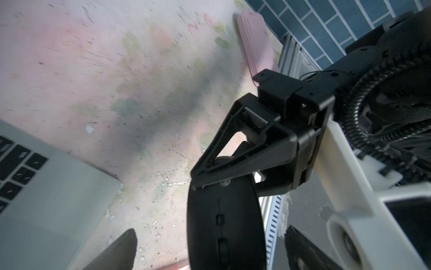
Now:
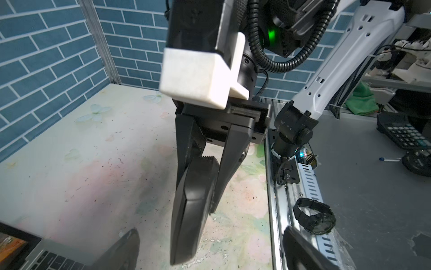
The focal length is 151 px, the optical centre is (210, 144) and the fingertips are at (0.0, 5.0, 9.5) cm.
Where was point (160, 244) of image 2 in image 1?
[141, 156]
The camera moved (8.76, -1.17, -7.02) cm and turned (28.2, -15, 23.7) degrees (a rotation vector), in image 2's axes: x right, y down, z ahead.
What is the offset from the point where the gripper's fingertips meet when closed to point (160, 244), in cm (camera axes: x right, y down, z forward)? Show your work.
Same point in image 1: (141, 156)
Lens distortion: small
With the camera's turn undone = (141, 156) rotated by (-28.2, 15, -23.7) degrees = (203, 259)
Parallax in x = 203 − 160 = 43 px
Pixels from centre = 203 − 210 = -7 px
Depth = (focal length × move right − pixels from centre × move ahead) / parallax = (151 × 8.76 − (-7) × (-7.02)) / 43 = (1322.76 − 49.14) / 43 = 1273.62 / 43 = 29.6 cm
Right of the camera ≈ -9.8 cm
Down from the camera ≈ 18.3 cm
Offset = (right, down, depth) − fingertips = (-9.8, 18.3, 29.6) − (0.0, 5.0, 9.5) = (-9.8, 13.3, 20.1) cm
Between the fingers? no
